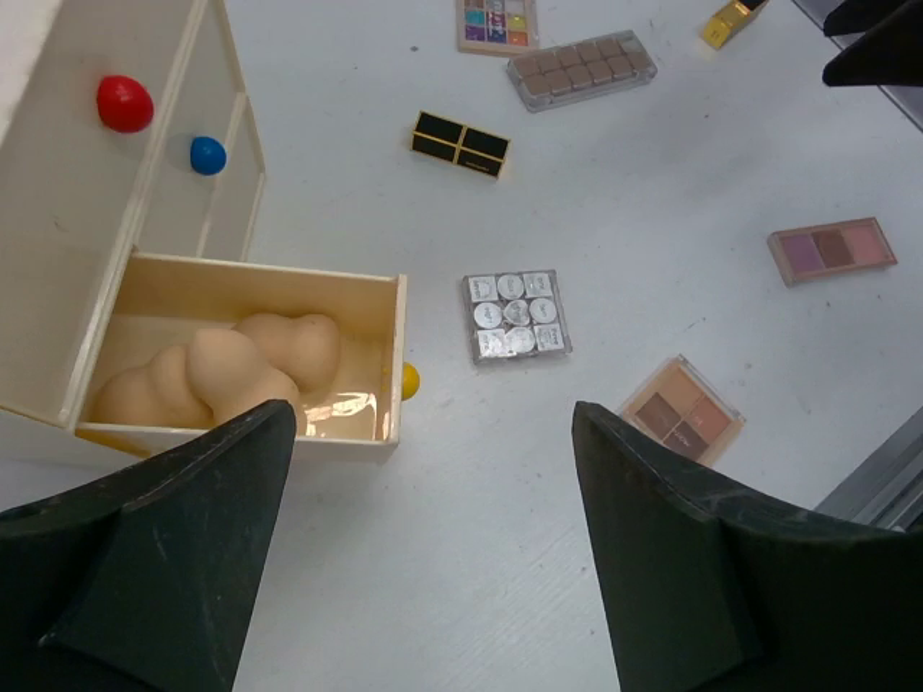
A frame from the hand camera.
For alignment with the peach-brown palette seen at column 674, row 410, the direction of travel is right.
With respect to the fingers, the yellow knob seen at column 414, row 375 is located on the left.
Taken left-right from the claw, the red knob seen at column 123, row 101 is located 10.7 centimetres left.
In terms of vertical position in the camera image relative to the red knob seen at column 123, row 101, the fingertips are further down.
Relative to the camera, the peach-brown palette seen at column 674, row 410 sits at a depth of 40.5 centimetres.
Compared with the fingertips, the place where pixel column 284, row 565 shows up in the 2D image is lower.
